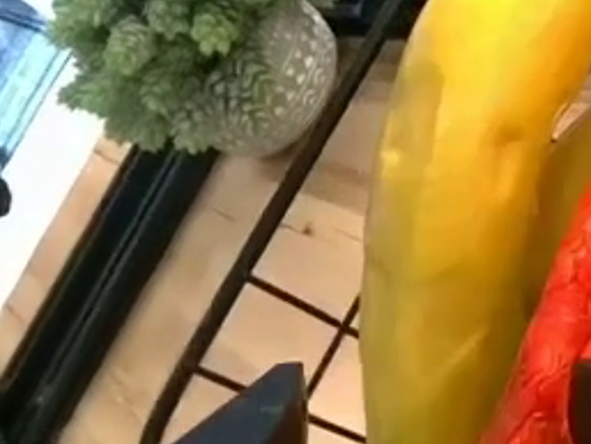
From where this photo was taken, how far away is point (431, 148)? About 15.3 centimetres.
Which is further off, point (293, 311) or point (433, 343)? Point (293, 311).
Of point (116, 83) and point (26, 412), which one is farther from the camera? Point (26, 412).
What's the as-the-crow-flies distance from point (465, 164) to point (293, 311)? About 21.9 centimetres.
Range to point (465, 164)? About 14.9 centimetres.
